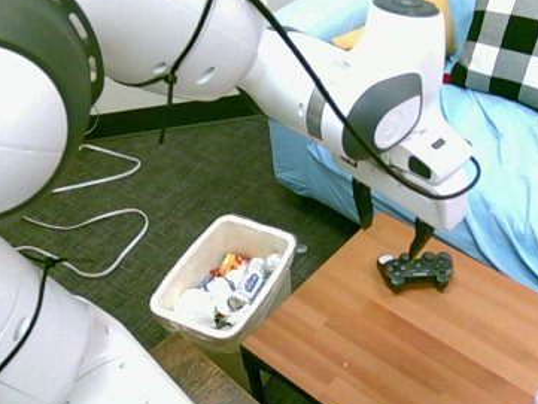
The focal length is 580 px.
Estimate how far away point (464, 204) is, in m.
0.69
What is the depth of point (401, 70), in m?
0.56
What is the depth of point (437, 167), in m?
0.64
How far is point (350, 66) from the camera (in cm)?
54.9
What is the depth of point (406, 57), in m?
0.56
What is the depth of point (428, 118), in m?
0.64
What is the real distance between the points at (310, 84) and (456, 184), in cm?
21.4
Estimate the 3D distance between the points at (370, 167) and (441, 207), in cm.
11.7
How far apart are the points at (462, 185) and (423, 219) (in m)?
0.08
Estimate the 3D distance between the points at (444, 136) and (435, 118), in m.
0.02
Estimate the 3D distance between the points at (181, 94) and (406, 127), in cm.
26.7
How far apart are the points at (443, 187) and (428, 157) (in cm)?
3.9
